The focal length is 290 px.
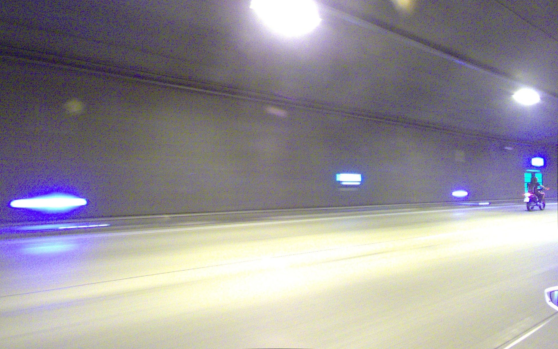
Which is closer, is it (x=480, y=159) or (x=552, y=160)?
(x=480, y=159)

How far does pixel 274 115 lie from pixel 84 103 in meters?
6.24

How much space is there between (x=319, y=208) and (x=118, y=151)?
7.49 m

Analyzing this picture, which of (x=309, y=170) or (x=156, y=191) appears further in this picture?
(x=309, y=170)

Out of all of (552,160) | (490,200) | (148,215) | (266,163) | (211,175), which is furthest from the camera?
(552,160)

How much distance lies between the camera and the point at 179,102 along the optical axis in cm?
956

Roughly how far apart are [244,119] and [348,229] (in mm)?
5488

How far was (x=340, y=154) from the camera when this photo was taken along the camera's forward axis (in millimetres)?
13023

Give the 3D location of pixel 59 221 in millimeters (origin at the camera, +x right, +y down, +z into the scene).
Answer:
(-5999, 1163, 7752)

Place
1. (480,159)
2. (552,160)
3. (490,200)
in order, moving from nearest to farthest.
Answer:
(490,200) → (480,159) → (552,160)

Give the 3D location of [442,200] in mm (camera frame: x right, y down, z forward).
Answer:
(9533, 1363, 16911)

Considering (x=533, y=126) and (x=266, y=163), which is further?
(x=533, y=126)

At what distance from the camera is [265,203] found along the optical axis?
1104cm

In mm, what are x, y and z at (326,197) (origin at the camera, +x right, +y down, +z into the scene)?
(2005, 898, 12615)

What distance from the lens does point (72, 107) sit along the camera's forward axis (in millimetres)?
8007

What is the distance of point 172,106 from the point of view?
9.42m

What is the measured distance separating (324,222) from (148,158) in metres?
5.90

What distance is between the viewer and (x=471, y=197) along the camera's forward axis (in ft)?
60.9

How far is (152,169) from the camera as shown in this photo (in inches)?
357

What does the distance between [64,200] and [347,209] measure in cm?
959

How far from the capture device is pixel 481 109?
1452cm

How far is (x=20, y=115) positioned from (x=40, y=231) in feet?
10.0

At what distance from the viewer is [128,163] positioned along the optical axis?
8.69 m
